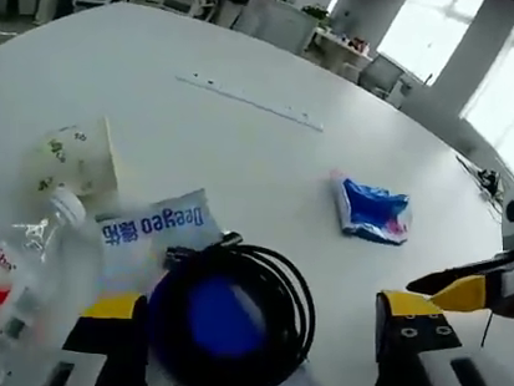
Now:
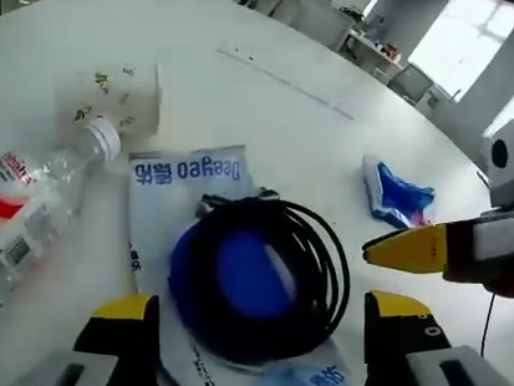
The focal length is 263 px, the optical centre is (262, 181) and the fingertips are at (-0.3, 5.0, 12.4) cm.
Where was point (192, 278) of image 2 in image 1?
[166, 329]
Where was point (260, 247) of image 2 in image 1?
[228, 289]
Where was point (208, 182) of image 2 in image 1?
[172, 233]
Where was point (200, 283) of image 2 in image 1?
[174, 332]
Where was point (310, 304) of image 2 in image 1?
[281, 335]
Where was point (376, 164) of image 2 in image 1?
[342, 181]
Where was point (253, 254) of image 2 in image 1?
[222, 297]
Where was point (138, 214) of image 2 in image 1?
[111, 273]
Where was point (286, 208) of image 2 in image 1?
[251, 251]
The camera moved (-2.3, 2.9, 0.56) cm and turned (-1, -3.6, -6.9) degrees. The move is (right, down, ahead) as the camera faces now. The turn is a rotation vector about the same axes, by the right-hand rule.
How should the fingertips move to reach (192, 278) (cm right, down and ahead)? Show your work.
Match in image 1: (166, 329)
Lens distortion: too large to triangulate
Depth ≈ 14.1 cm
Right of the camera ≈ -4.1 cm
Down from the camera ≈ 5.6 cm
Offset = (right, down, depth) - fingertips = (-4.1, 5.6, 14.1) - (-0.3, 5.0, 12.4) = (-3.8, 0.6, 1.7) cm
Between the fingers? no
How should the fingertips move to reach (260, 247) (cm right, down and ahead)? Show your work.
Match in image 1: (228, 289)
Lens distortion: too large to triangulate
Depth ≈ 18.3 cm
Right of the camera = (x - centre x) * depth / focal length = (260 - 262) * 18.3 / 263 = -0.1 cm
Down from the camera = (y - centre y) * depth / focal length = (247 - 181) * 18.3 / 263 = 4.6 cm
Offset = (right, down, depth) - fingertips = (-0.1, 4.6, 18.3) - (-0.3, 5.0, 12.4) = (0.2, -0.4, 5.9) cm
Between the fingers? no
